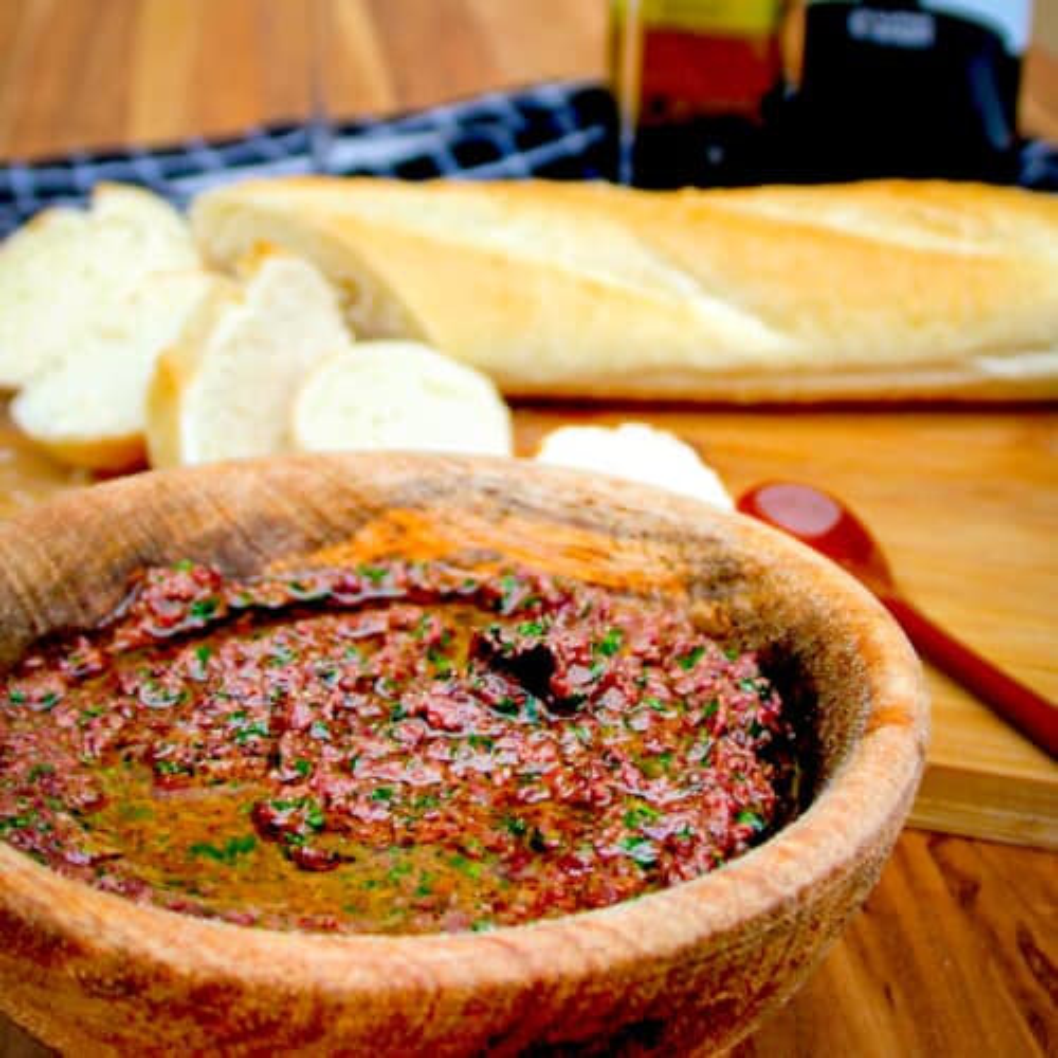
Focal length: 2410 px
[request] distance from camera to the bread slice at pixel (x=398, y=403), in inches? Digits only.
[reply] 26.9
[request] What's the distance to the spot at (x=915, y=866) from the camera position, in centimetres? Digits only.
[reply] 55.5
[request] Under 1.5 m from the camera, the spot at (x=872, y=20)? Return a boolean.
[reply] True
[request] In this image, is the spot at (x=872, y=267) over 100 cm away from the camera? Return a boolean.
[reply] False
